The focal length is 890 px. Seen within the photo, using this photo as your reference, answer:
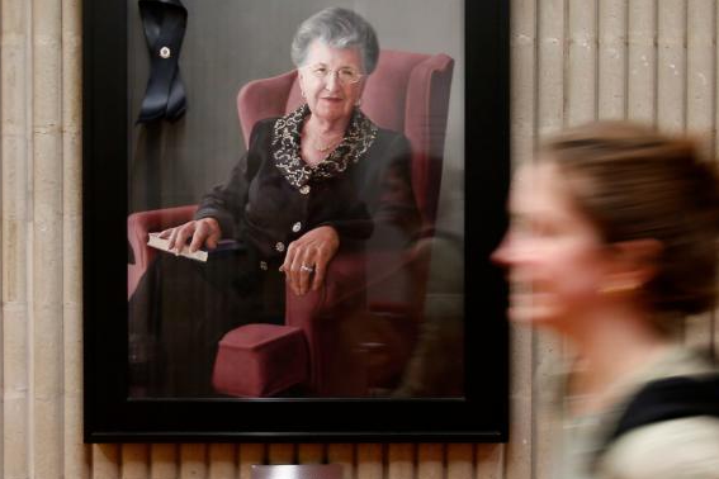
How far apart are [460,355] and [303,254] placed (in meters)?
0.47

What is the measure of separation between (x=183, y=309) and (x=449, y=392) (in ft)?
2.29

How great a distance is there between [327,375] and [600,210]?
1341 mm

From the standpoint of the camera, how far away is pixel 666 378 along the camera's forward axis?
916 millimetres

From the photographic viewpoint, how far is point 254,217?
2.21m

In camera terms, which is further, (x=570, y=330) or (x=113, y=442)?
(x=113, y=442)

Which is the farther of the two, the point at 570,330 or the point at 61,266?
the point at 61,266

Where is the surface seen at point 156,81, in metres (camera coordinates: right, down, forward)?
(-0.50, -0.39, 2.20)

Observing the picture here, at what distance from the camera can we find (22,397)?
88.5 inches

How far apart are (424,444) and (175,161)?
95cm

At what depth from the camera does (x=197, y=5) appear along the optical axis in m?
2.20

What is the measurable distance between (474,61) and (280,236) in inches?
25.3

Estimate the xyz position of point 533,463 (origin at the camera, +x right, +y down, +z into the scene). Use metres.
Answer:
(0.44, 0.57, 2.31)

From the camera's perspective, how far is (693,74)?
2.33 metres

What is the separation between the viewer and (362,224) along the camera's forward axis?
2.23 meters

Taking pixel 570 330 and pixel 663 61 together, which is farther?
pixel 663 61

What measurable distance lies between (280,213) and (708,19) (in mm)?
1189

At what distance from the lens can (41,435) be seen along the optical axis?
224 cm

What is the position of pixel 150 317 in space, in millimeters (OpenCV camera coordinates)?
(-523, 195, 2206)

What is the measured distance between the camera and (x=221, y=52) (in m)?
2.21

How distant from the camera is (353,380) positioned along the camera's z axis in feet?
7.31
